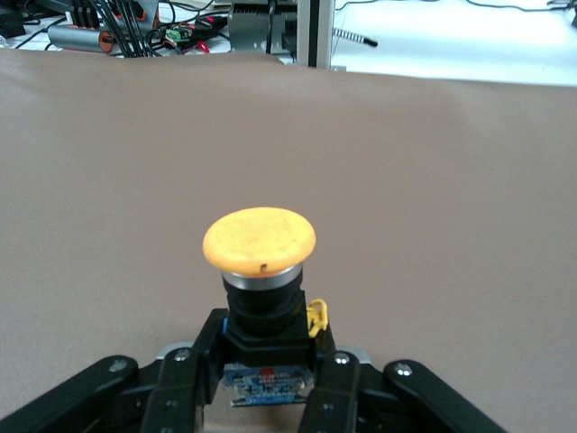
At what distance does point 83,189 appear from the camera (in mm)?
286

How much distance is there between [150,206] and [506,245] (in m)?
0.261

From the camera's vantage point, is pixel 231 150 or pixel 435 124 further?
pixel 435 124

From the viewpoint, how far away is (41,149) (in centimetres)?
33.4

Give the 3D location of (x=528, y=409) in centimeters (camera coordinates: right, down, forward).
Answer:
(11.1, 8.8, 16.2)

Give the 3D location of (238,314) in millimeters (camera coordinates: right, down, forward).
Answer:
(-18, 33, 122)

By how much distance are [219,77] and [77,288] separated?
34.7cm

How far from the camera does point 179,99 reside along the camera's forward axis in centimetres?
41.4

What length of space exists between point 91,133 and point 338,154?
0.828ft

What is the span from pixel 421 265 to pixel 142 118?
32.2 cm

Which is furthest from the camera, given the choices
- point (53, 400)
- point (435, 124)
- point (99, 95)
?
point (99, 95)

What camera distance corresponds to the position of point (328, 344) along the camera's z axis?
0.124 metres

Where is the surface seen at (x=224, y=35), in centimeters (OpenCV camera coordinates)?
(-12.6, -34.5, 64.9)

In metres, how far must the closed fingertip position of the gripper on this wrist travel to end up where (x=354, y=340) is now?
0.051

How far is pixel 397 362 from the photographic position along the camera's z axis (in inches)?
4.64

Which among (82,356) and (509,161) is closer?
(82,356)

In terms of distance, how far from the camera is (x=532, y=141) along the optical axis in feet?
1.123

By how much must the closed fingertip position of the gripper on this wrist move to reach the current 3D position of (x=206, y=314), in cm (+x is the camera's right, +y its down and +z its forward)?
(-3.8, -0.8, 3.6)

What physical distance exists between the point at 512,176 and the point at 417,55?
0.323m

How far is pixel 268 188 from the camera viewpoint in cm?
28.6

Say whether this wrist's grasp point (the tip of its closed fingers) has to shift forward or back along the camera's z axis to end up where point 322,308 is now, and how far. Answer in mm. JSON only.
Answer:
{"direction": "back", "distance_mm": 25}

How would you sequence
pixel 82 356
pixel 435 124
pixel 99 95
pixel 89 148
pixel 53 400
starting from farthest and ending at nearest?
pixel 99 95 > pixel 435 124 > pixel 89 148 > pixel 82 356 > pixel 53 400

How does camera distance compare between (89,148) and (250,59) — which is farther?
(250,59)

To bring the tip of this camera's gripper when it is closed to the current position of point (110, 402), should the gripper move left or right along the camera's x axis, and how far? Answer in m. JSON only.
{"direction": "left", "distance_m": 0.044}

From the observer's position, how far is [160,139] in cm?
34.6

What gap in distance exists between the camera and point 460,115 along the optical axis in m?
0.383

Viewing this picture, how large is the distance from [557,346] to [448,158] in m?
0.183
